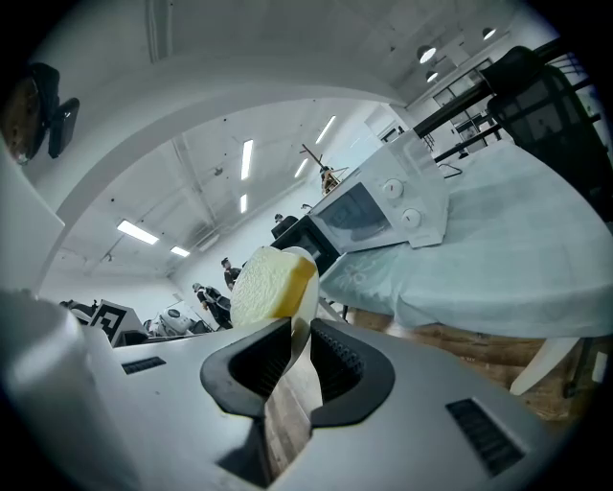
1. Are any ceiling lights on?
Yes, several are lit
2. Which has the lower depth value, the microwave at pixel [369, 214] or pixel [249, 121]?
microwave at pixel [369, 214]
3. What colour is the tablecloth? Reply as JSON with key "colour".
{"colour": "light blue-green"}
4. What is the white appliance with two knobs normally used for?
Heating food
